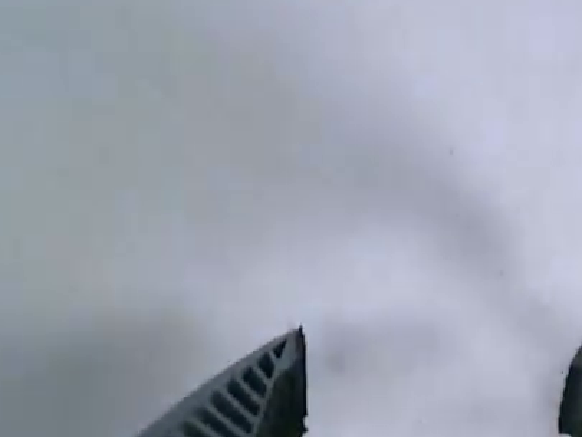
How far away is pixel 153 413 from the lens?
16.9 centimetres

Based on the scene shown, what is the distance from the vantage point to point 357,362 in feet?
0.516

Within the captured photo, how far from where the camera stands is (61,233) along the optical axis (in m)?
0.170

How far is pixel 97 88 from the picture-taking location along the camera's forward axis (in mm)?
165

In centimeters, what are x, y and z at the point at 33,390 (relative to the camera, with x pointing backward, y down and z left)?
(-17.5, 4.5, 6.7)

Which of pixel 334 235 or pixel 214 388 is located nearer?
pixel 214 388

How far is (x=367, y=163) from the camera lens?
6.06 inches

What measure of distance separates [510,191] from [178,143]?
81 millimetres

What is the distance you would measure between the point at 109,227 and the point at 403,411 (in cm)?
8.6

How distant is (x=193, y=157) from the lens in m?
0.162

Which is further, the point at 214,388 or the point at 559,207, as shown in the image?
the point at 559,207

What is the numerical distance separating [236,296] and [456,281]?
0.054m

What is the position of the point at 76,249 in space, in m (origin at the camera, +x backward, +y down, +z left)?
(-0.169, 0.008, 0.054)

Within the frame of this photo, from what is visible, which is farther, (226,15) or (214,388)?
(226,15)

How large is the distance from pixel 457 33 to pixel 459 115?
0.019 m

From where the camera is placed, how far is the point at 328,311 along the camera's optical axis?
6.22 inches

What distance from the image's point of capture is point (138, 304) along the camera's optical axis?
16.8 centimetres

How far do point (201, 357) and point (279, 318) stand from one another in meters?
0.023

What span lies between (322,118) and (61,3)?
7.0cm

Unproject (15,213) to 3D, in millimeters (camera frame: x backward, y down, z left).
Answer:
(-171, -1, 70)

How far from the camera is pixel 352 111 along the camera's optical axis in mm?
154
